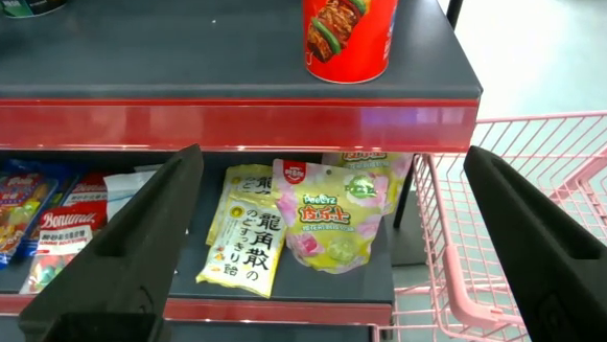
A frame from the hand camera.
<question>Depth estimate for the surface at (337,118), please.</question>
<answer>0.250 m</answer>
<question>Next: depth of the surface at (323,280) minus depth of the surface at (197,87).</question>
<answer>0.335 m</answer>
<question>Looking at this photo, what's the depth of the surface at (590,59)?</question>
<answer>2.057 m</answer>
<question>Let me know the depth of the surface at (224,258).</question>
<answer>0.594 m</answer>
<question>Tell me whether the surface at (344,175) is closer to the camera than the surface at (201,247). (Y/N)</question>
<answer>Y</answer>
<question>Tell me the distance between the surface at (197,87) and the surface at (224,258).</question>
<answer>0.407 m</answer>
<question>What is the Euclidean distance between the surface at (201,247) and the surface at (323,280)?</question>
<answer>0.233 m</answer>
<question>If you measured straight from the surface at (590,59) to the surface at (344,175) with a ruler, what would you get?</question>
<answer>2.396 m</answer>
